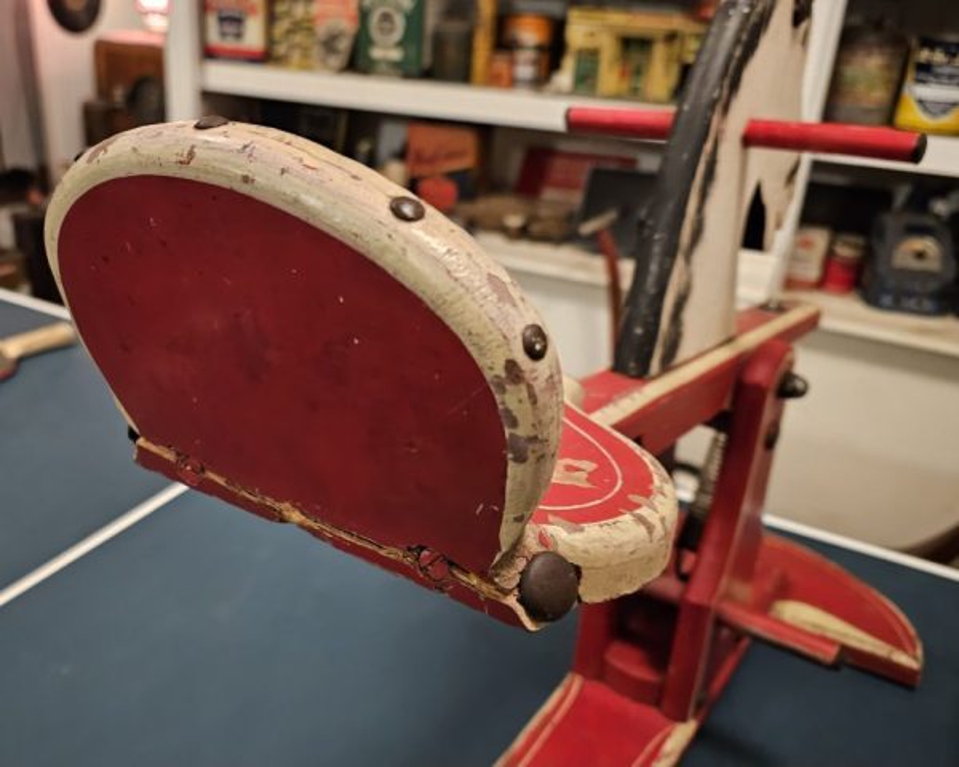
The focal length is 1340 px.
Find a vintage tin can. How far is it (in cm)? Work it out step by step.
Position in the image: (867, 75)
Endpoints: (851, 122), (881, 27)
Size in the image = sqrt((881 - 851)**2 + (122 - 27)**2) = 100 px
Actual size ~ 15.0 cm
Distance from the camera = focal length * actual size / size in the image = 1340 * 15.0 / 100 = 201.0 cm
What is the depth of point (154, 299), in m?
1.063
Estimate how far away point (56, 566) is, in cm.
161.4
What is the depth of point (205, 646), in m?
1.537
